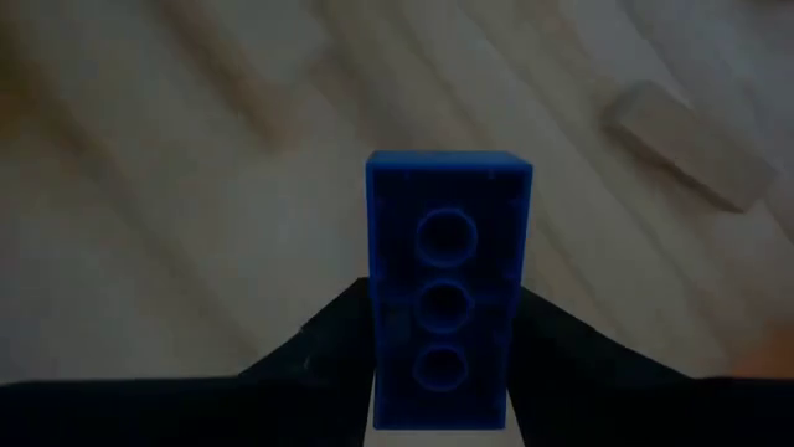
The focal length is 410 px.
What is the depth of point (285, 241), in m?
0.209
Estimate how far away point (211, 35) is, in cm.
20.0
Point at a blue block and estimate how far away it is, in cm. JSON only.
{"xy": [448, 198], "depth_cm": 7.6}
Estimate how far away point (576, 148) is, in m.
0.198
